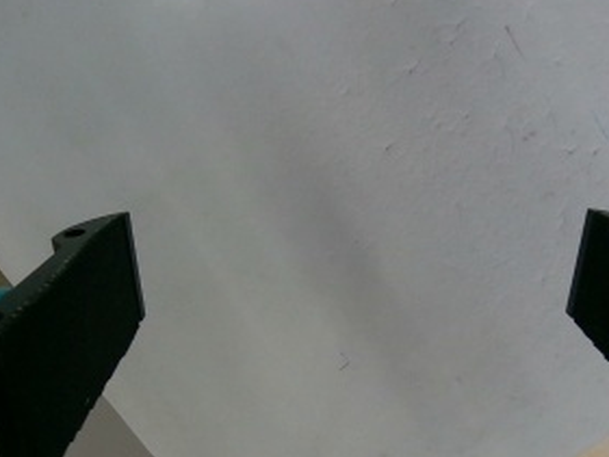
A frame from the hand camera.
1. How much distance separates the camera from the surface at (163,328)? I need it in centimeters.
Approximately 21.0 centimeters.
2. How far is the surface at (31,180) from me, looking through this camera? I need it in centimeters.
20.1 centimeters, roughly.
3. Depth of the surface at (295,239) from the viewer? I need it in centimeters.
That's 20.5 centimeters.
